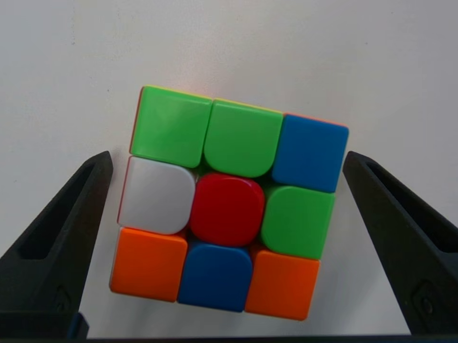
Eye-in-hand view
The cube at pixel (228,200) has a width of 2cm.
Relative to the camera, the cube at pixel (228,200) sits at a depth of 8cm.
